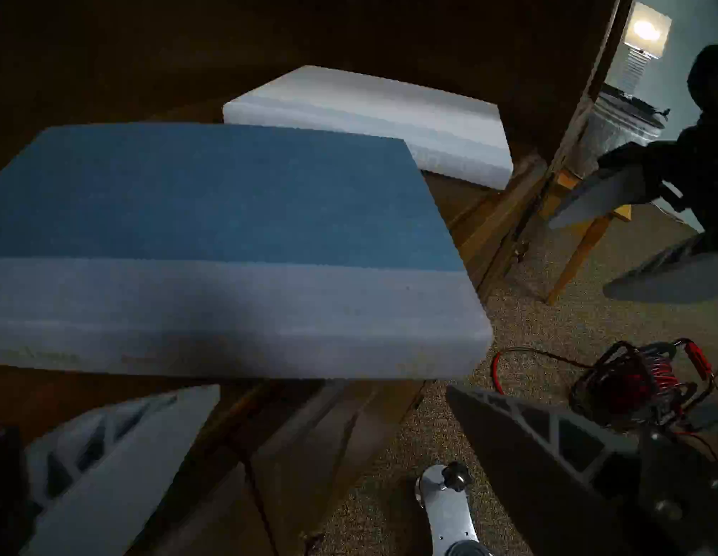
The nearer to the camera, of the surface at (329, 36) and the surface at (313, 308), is the surface at (313, 308).
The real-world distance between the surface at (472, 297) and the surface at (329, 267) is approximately 5.5 centimeters.
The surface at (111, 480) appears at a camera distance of 5.8 centimeters.
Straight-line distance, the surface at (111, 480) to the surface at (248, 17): 41.5 centimeters.
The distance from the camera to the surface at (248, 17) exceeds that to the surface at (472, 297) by 19.4 centimeters.
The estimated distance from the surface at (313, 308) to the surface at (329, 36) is 44.8 centimeters.
